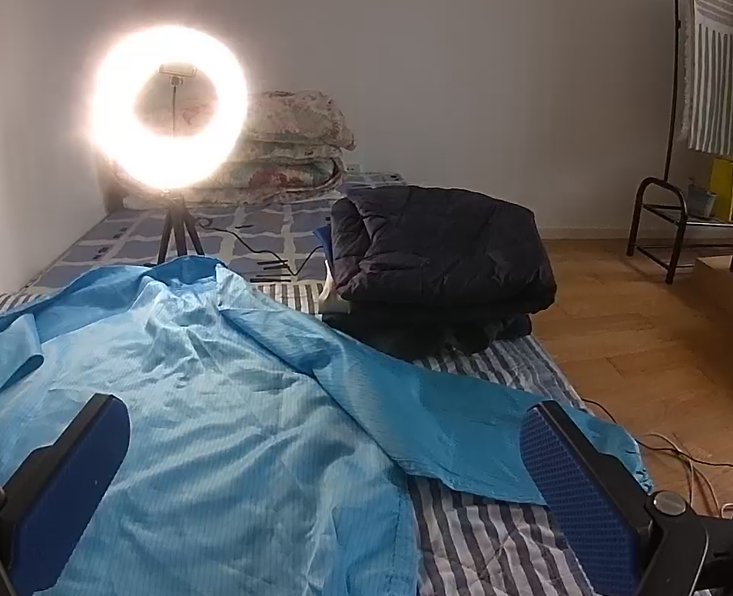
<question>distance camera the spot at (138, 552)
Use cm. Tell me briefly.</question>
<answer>Estimated at 32.9 cm.</answer>
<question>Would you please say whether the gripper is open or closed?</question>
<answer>It is open.</answer>
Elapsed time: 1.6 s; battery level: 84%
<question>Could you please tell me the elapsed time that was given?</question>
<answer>1.6 s</answer>
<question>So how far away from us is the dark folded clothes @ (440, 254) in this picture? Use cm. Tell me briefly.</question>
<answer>Roughly 62.2 cm from the viewpoint.</answer>
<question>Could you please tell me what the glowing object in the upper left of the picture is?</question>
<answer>It is a ring light on a tripod stand.</answer>
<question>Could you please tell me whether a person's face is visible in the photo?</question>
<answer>No, there isn't one.</answer>
